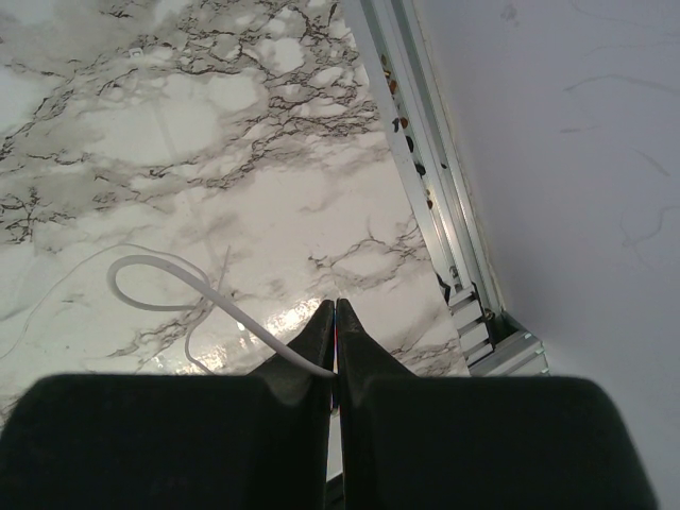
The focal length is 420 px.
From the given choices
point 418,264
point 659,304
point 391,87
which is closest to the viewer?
point 659,304

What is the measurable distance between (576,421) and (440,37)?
1.205 ft

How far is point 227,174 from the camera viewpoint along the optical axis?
11.49 inches

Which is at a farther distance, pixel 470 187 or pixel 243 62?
pixel 470 187

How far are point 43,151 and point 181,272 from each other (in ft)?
0.367

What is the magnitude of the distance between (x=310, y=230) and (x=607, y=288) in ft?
0.762

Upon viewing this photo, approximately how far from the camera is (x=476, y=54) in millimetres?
314

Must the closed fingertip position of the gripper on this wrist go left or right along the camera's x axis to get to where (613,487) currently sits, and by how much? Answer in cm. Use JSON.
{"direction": "right", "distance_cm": 2.4}

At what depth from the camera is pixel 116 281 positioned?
28.8 cm

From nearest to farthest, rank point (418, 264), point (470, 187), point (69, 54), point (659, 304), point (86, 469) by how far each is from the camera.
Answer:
point (86, 469) → point (69, 54) → point (659, 304) → point (418, 264) → point (470, 187)

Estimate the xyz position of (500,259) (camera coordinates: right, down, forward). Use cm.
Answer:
(16.8, 0.3, 44.0)

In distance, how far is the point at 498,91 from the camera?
31.4 centimetres

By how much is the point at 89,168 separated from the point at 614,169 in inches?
13.02

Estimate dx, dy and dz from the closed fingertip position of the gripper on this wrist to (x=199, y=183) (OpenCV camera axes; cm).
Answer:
(-9.3, -6.9, 13.9)

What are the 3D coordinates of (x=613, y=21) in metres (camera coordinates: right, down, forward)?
(0.140, -0.121, 0.213)

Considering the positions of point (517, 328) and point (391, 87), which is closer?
point (391, 87)

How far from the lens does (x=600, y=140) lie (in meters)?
0.255

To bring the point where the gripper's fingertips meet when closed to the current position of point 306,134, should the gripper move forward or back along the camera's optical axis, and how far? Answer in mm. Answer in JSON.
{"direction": "forward", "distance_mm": 152}

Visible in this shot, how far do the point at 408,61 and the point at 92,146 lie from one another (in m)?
0.247

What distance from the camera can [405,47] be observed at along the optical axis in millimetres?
341

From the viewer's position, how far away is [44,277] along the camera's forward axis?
27.3 centimetres

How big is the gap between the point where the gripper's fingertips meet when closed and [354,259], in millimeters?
194

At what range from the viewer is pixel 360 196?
0.328 metres

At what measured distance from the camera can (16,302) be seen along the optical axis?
271mm

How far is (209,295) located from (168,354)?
56 mm

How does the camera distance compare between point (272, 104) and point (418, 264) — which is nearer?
point (272, 104)

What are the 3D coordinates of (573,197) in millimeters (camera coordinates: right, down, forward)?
(168, -44, 301)
